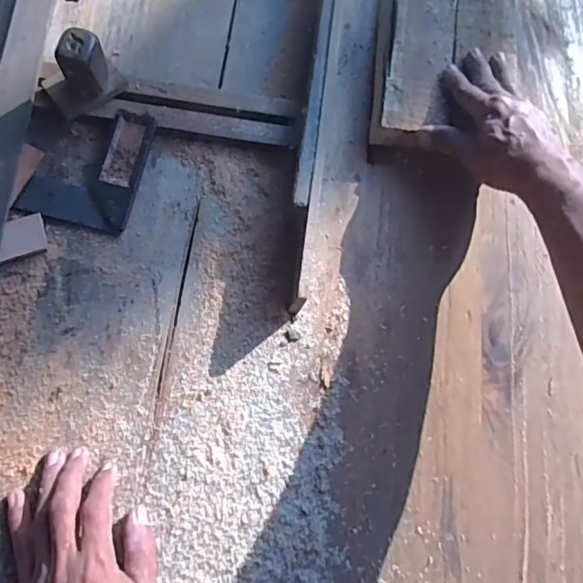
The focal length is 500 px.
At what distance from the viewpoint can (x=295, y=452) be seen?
44.7cm

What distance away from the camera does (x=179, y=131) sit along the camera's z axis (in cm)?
49.4

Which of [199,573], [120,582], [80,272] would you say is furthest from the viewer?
[80,272]

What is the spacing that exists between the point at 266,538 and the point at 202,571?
0.06 meters

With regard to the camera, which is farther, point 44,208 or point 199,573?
point 44,208

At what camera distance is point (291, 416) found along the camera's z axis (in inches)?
17.86

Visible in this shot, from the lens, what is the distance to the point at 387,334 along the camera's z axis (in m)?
0.49

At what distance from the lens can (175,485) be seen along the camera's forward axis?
0.43m

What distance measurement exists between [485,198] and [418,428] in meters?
0.24

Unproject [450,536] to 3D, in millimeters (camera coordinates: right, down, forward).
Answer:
(126, 198, 450)

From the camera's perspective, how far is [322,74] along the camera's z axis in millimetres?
490

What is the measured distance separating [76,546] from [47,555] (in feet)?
0.07

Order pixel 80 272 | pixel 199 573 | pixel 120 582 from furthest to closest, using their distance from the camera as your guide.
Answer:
pixel 80 272, pixel 199 573, pixel 120 582

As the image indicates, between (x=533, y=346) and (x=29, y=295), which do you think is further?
(x=533, y=346)

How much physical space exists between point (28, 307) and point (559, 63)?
64.0cm

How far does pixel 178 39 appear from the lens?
0.54 m

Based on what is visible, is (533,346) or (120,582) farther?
(533,346)

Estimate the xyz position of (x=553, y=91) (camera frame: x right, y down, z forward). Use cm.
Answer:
(29.4, -22.9, 59.1)

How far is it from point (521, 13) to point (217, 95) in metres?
0.39

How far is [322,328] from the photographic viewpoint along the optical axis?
47.7 centimetres

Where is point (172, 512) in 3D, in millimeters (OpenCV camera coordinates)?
(-98, 178, 421)

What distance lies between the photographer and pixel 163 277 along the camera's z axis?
46.8 centimetres

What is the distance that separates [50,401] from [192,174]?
251 millimetres
